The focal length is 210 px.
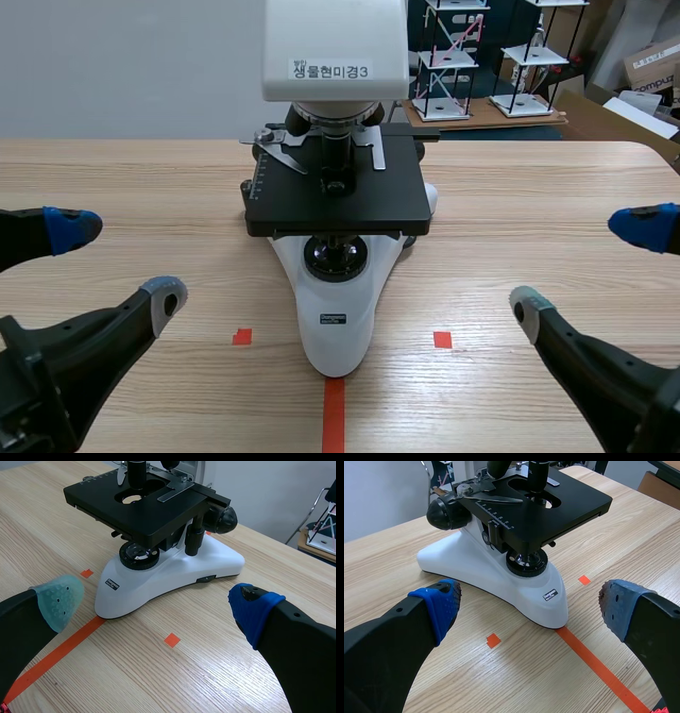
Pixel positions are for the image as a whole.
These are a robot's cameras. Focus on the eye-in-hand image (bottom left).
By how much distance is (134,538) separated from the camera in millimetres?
208

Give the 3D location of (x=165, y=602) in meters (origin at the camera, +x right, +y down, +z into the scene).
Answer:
(-0.012, 0.029, 0.378)

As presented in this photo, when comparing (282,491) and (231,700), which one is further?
(282,491)

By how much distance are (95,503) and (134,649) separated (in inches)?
8.29

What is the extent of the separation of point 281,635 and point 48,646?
12.81 inches

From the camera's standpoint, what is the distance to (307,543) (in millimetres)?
1013

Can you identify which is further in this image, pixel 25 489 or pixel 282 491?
pixel 282 491

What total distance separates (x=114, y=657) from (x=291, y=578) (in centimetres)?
39.7

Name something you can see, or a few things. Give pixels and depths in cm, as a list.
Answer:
- microscope (174,569): 35.0 cm

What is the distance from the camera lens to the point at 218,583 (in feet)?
1.380

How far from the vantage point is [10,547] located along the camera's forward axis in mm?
433

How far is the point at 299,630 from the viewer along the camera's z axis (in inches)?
2.87

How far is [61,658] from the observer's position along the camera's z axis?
29.6 cm

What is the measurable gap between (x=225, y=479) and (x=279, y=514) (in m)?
0.416

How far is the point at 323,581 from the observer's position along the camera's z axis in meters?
0.451

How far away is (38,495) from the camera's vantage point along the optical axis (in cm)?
57.6

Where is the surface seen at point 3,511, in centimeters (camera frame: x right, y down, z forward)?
(-42.6, -18.8, 51.3)

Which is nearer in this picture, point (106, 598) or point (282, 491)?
point (106, 598)
